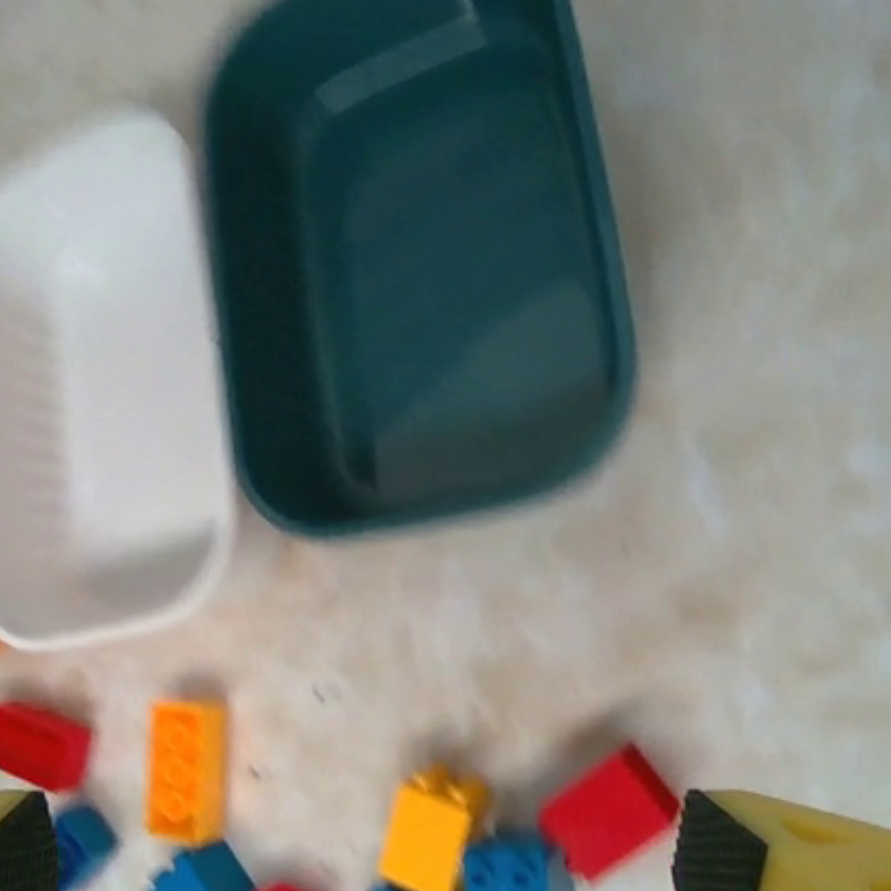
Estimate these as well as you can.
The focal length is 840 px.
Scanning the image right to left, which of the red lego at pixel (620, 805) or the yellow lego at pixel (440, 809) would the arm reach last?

the yellow lego

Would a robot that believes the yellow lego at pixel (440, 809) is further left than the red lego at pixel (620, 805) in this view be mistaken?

no

